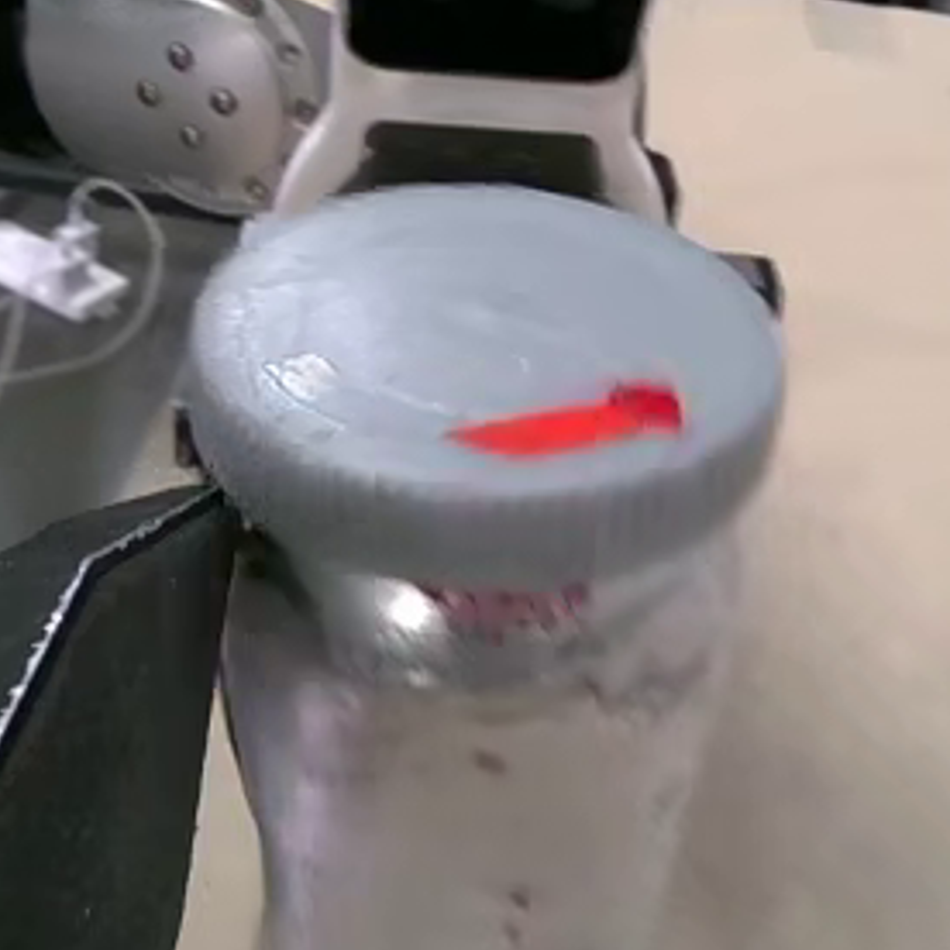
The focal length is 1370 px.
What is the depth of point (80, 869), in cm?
6.9
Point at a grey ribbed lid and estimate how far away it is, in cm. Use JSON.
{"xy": [376, 325], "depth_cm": 10.3}
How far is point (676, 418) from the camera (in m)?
0.10
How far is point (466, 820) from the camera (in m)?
0.10
